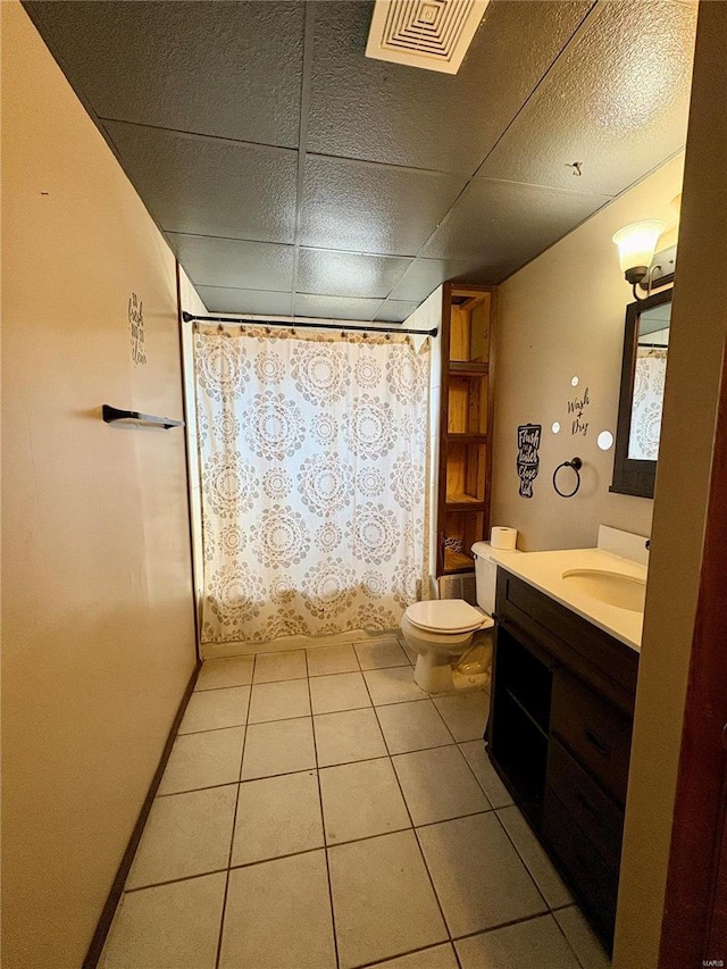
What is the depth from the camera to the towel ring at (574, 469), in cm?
177.6
